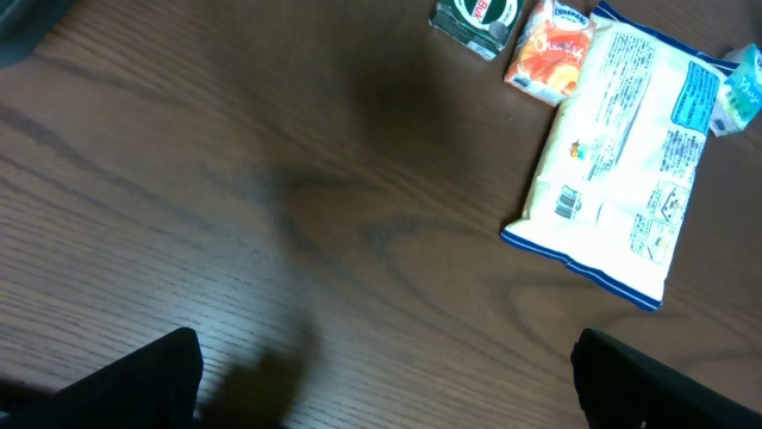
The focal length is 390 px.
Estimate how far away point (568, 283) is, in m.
0.328
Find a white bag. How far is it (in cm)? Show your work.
Location: (599, 222)
Opposite edges: (554, 125), (692, 183)
Apparent size = sqrt((692 - 554)^2 + (183 - 125)^2) = 150 px
Actual size ≈ 11.6 cm
Distance from the camera = focal length * actual size / apparent size = 390 * 11.6 / 150 = 30.2 cm
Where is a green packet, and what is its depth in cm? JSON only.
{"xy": [478, 22], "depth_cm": 29.0}
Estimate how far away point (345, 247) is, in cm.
28.2
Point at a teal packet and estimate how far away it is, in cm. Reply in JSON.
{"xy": [739, 95], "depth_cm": 34.3}
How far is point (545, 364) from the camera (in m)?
0.318
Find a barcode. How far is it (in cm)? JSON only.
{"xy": [567, 204], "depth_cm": 29.5}
